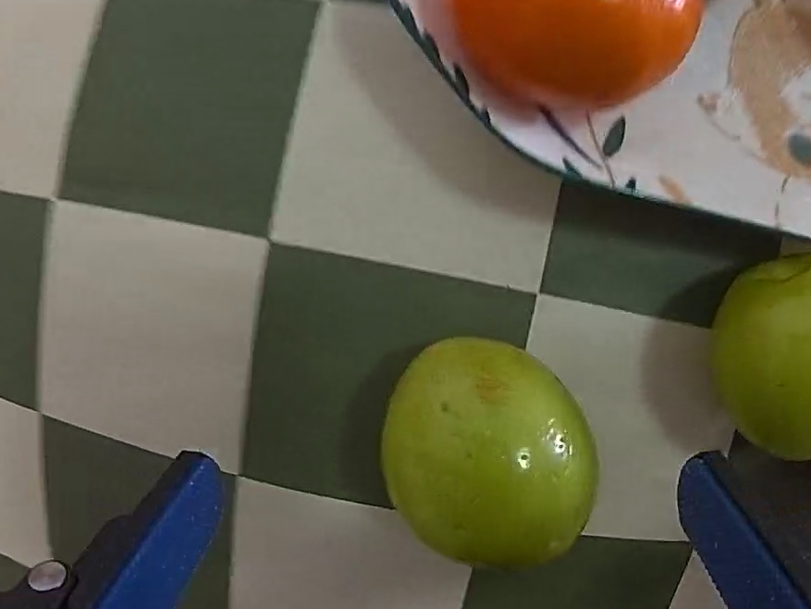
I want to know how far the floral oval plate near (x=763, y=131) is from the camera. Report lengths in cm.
Roughly 15.1 cm.
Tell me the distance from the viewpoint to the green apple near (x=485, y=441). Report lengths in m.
Roughly 0.119 m.
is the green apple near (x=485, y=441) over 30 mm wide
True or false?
True.
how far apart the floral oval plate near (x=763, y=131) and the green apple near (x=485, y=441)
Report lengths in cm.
Roughly 12.5 cm.
